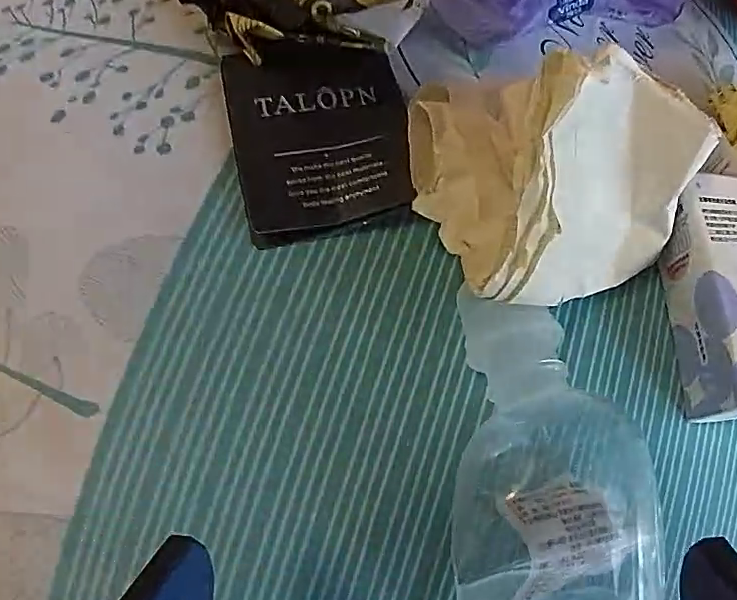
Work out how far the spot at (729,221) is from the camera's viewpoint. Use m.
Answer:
0.186 metres
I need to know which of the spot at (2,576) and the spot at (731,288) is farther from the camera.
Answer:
the spot at (731,288)
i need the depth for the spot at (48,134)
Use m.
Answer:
0.190 metres
